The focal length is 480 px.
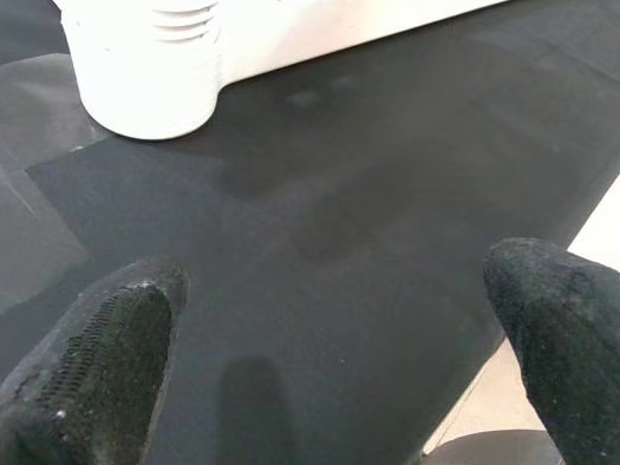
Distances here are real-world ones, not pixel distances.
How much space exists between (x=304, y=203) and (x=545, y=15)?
11.75 inches

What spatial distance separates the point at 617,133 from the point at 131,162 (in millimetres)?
279

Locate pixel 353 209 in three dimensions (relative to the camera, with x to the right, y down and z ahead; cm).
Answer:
(1.8, -1.0, 19.8)

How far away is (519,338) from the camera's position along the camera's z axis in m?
0.087

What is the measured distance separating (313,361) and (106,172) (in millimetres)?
101

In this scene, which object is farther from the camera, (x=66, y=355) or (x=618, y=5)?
(x=618, y=5)

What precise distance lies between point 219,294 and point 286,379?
35 millimetres

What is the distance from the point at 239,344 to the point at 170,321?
0.066 meters

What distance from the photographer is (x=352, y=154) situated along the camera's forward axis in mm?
218

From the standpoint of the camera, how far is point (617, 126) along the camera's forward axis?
0.963 ft

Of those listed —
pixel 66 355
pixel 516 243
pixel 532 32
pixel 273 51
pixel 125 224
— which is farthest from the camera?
pixel 532 32

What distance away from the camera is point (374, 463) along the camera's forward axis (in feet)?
0.471

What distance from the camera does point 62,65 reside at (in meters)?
0.202

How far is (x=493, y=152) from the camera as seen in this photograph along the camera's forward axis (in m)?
0.247

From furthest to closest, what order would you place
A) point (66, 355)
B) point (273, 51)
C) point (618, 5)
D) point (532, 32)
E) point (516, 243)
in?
point (618, 5) → point (532, 32) → point (273, 51) → point (516, 243) → point (66, 355)

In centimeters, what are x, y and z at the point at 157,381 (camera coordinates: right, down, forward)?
(-2.6, 2.5, 8.1)

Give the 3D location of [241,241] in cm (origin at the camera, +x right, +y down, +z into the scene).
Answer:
(-2.5, 0.3, 17.4)

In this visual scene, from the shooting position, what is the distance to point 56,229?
157 mm

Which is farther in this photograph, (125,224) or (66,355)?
(125,224)

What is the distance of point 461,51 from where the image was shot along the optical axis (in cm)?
30.1

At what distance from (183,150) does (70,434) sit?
0.146 meters

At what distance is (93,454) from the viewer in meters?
0.062
